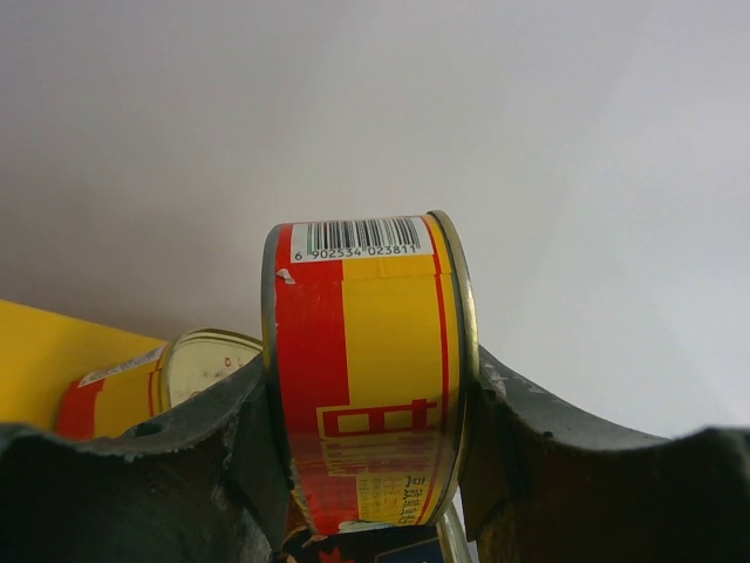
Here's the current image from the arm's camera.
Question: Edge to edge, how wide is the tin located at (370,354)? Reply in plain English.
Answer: The tin located at (370,354) measures 46 millimetres across.

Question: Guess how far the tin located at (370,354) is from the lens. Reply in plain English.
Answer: The camera depth at the tin located at (370,354) is 98 millimetres.

